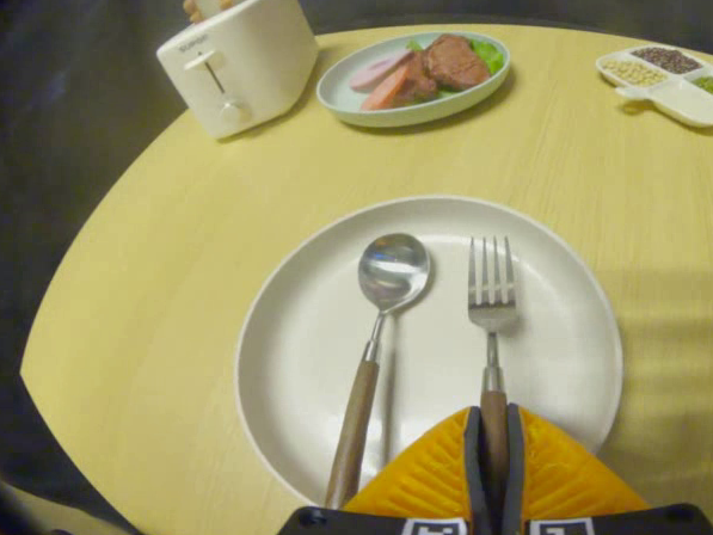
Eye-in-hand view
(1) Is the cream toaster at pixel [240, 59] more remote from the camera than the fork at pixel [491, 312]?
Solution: yes
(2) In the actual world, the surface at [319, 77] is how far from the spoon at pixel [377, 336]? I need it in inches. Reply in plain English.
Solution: That's roughly 18.2 in.
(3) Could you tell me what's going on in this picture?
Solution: A gripper with orange pads is at the handle of a fork lying beside a spoon on a white plate, with a toaster, a dish of food and a divided tray further back on a light yellow table.
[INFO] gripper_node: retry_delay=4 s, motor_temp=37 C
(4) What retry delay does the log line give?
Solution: 4 s
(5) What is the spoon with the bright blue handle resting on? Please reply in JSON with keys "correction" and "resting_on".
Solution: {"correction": "The spoon's handle is brown, not bright blue", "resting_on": "a white plate"}
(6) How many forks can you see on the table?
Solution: Just one
